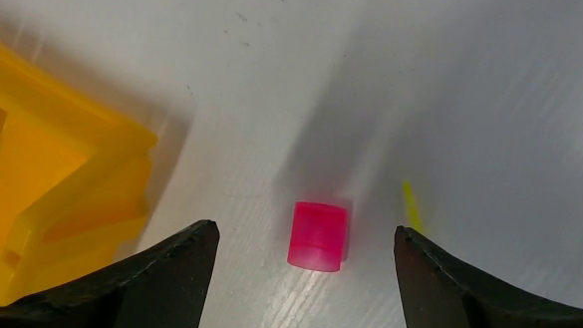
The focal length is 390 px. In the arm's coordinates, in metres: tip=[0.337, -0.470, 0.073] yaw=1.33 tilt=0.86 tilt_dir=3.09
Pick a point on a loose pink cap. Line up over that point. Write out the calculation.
Loose pink cap: at (317, 236)
Where the gripper would land: (322, 221)
Gap right in the image ≈ -0.002 m
Gap up in the image ≈ -0.007 m
Image right, in the arm's axes = (cos(yaw), sin(yaw)) = (cos(1.33), sin(1.33)) = (0.238, 0.971)
Image up, in the arm's axes = (-sin(yaw), cos(yaw)) = (-0.971, 0.238)
Move = gap right · image right + gap up · image up = -0.002 · (0.238, 0.971) + (-0.007) · (-0.971, 0.238) = (0.006, -0.004) m
Goal = tip + move = (0.337, -0.470) + (0.006, -0.004) = (0.343, -0.474) m
Distance to move = √(0.006² + (-0.004)²) = 0.007 m
Already lined up (within 0.02 m)? 0.007 < 0.02, so yes
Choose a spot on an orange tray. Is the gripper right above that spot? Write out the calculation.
Orange tray: at (60, 187)
Where the gripper would land: (322, 221)
Gap right in the image ≈ -0.098 m
Gap up in the image ≈ 0.016 m
Image right, in the arm's axes = (cos(yaw), sin(yaw)) = (cos(1.33), sin(1.33)) = (0.238, 0.971)
Image up, in the arm's axes = (-sin(yaw), cos(yaw)) = (-0.971, 0.238)
Move = gap right · image right + gap up · image up = -0.098 · (0.238, 0.971) + 0.016 · (-0.971, 0.238) = (-0.039, -0.091) m
Goal = tip + move = (0.337, -0.470) + (-0.039, -0.091) = (0.298, -0.561) m
Distance to move = √((-0.039)² + (-0.091)²) = 0.099 m
Lined up (within 0.02 m)? 0.099 ≥ 0.02, so no
